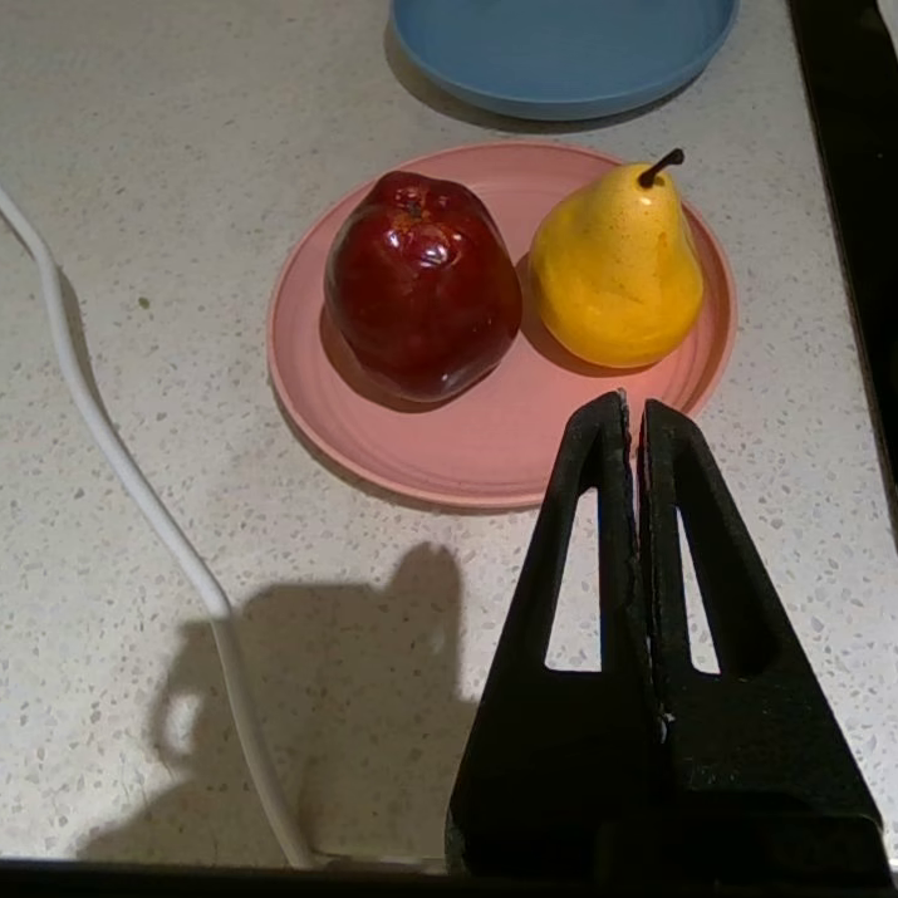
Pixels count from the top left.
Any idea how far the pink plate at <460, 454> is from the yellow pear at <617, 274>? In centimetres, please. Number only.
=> 9.4
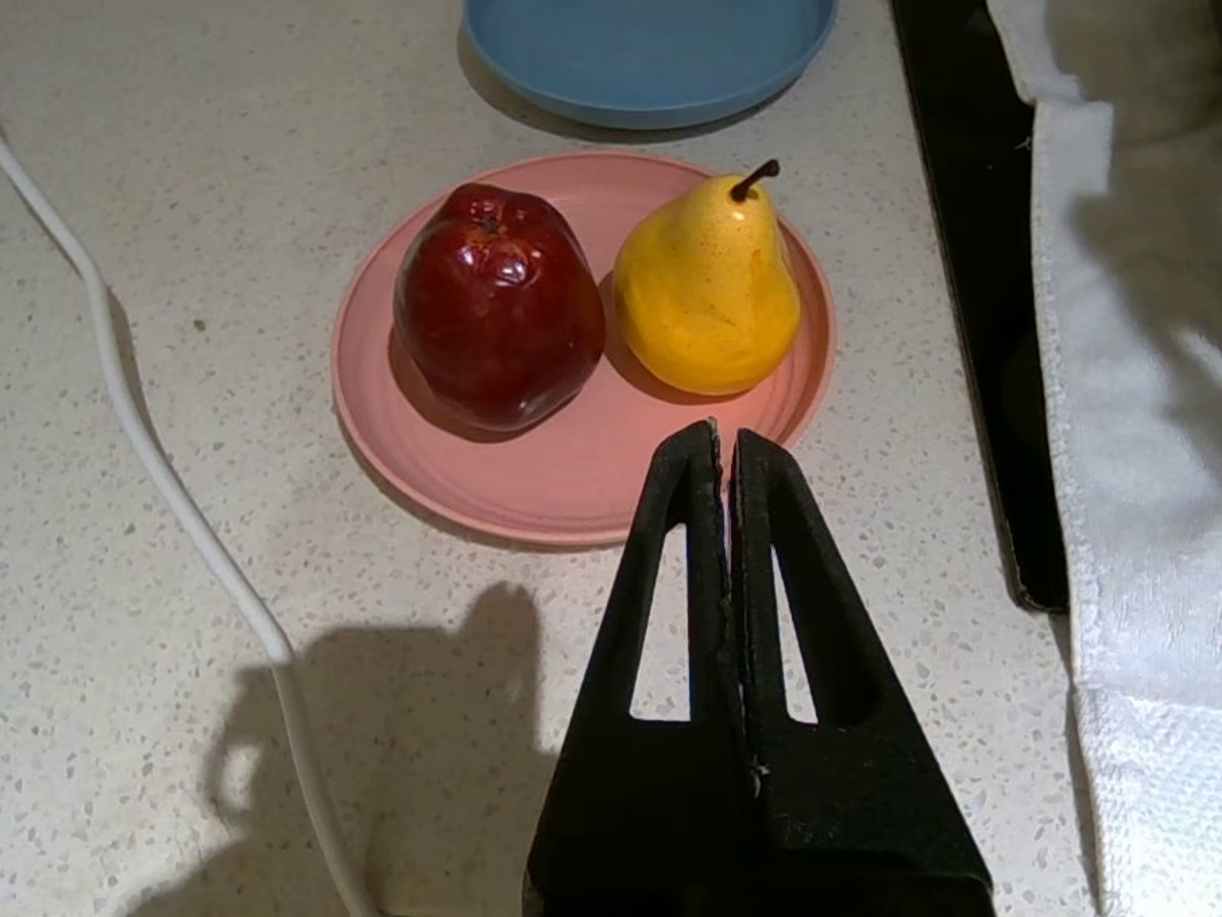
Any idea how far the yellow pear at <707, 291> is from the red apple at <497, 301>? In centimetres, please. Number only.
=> 7.8
